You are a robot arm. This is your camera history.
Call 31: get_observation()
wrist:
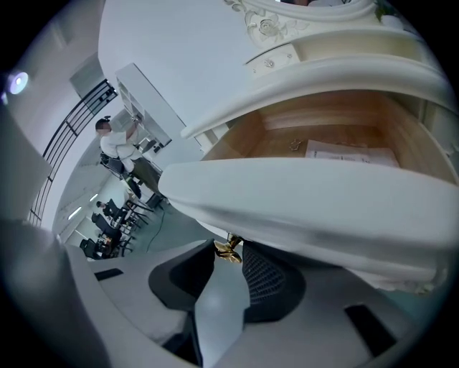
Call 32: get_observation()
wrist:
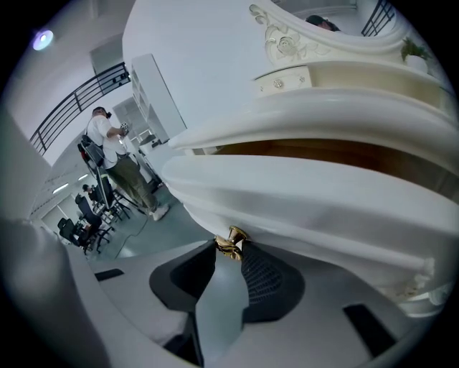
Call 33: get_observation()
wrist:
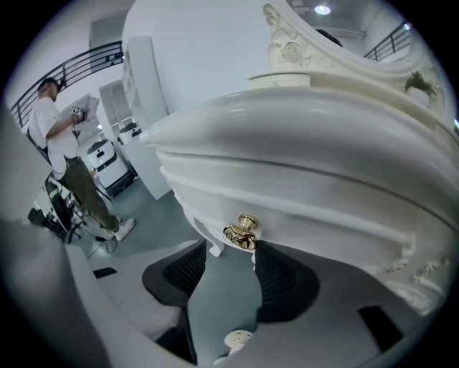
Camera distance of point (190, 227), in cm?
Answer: 86 cm
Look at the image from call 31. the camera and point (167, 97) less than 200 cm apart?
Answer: yes
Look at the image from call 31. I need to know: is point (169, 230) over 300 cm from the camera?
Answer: no
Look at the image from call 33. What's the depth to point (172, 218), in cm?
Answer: 96 cm
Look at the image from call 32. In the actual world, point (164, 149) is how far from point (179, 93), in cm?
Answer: 62 cm
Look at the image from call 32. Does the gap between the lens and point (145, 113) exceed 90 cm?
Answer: yes
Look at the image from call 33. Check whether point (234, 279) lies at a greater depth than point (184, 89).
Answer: no
